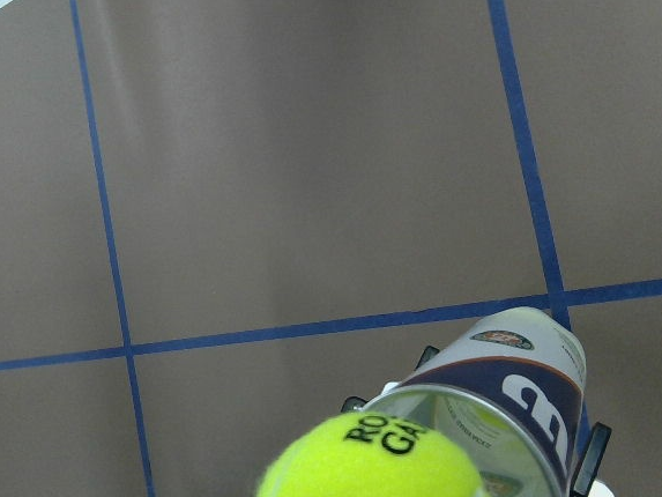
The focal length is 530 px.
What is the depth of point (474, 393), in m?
0.171
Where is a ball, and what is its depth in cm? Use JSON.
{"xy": [367, 473], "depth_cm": 12.1}
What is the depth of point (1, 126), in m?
0.610
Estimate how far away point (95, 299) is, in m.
0.554
